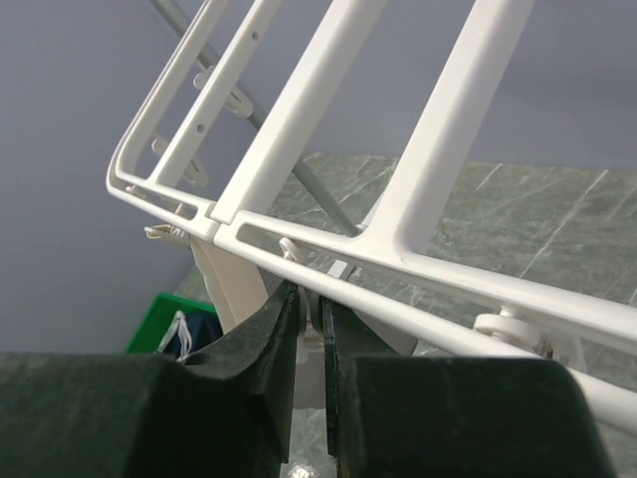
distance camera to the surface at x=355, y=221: 76.0 centimetres
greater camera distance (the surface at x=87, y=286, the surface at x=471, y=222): The surface at x=87, y=286
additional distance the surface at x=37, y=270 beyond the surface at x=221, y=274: 58.6 centimetres
